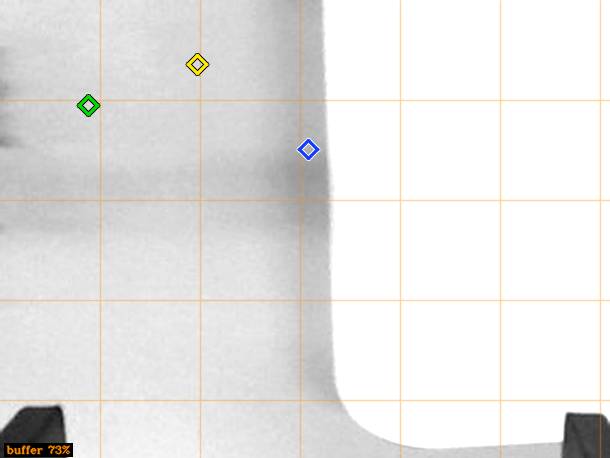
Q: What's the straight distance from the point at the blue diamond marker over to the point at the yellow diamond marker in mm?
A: around 52 mm
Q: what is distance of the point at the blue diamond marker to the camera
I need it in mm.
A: around 322 mm
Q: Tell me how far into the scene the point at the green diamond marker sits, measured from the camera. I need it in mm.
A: around 315 mm
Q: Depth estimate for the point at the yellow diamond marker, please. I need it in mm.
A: around 306 mm
